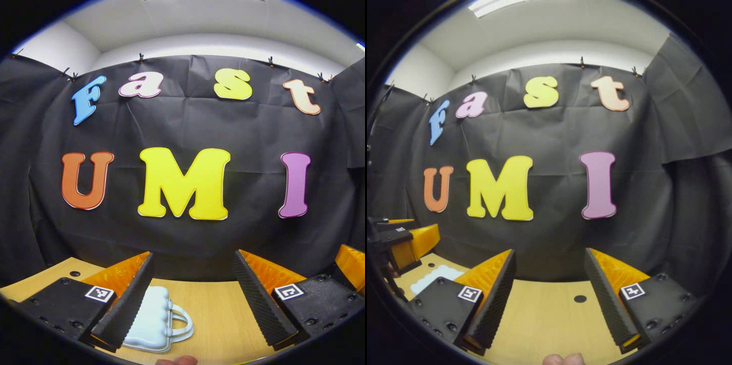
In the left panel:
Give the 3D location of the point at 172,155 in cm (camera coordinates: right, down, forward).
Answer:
(-3.8, -11.2, 59.5)

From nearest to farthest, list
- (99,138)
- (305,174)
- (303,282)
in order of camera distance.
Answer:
(303,282)
(305,174)
(99,138)

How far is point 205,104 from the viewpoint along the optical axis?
61.2 centimetres

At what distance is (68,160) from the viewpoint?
26.00 inches

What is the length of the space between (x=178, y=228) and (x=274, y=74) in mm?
1018

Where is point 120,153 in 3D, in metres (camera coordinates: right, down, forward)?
(-0.260, -0.136, 0.627)

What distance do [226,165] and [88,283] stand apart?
1.837 feet

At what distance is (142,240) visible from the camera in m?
0.58

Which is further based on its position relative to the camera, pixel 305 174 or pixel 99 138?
pixel 99 138

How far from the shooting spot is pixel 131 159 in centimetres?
61.6

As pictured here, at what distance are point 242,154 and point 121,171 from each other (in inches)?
18.78

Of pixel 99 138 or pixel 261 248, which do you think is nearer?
pixel 261 248

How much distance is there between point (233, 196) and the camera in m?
0.55

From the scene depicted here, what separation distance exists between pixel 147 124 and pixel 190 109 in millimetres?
191

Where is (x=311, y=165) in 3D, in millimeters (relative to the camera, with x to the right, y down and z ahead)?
(538, -86, 521)

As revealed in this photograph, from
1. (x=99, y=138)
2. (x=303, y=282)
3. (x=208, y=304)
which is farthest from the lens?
(x=99, y=138)

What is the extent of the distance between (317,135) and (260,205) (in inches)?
19.11

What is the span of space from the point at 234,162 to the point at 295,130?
345 mm

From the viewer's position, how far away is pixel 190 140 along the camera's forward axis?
595 mm

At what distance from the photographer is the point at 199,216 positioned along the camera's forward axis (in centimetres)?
55.6

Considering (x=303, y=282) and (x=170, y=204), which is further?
(x=170, y=204)

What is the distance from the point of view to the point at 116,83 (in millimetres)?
690

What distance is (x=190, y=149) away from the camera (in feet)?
1.93
